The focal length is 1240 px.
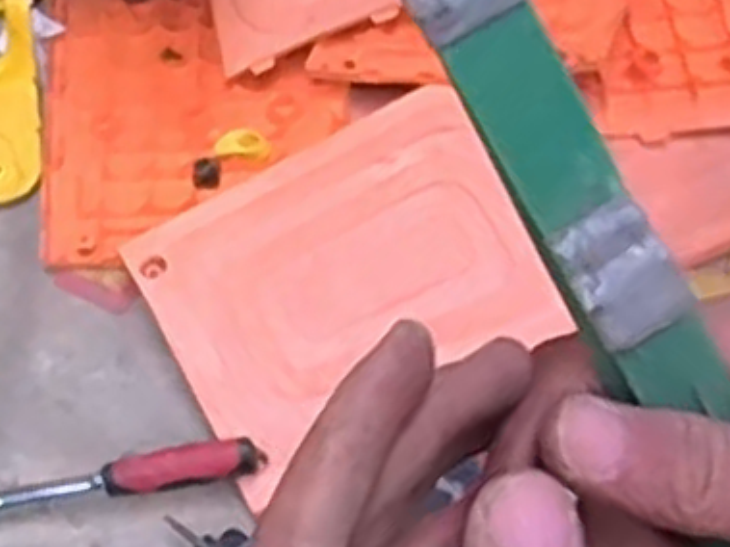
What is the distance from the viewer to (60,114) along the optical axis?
1013 mm

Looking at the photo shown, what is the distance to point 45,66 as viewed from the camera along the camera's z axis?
3.386 ft

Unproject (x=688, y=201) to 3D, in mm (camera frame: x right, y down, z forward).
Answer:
(242, -53, 982)

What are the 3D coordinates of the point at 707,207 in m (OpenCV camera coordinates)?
(0.256, -0.048, 0.981)

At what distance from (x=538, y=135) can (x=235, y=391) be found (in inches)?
25.78

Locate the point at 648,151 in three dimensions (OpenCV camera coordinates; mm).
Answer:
(213, -92, 992)

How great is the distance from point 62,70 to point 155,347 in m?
0.276

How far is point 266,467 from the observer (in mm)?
829

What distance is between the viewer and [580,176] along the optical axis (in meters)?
0.216

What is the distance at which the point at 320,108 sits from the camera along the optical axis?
0.997 metres

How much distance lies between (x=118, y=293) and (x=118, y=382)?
0.244 feet

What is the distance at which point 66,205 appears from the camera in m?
0.968

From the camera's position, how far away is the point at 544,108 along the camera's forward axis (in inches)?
8.29

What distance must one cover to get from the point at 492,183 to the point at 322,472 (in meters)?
0.719

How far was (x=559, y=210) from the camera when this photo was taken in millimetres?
218

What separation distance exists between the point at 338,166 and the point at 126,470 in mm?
283

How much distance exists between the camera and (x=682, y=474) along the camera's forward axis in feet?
0.741
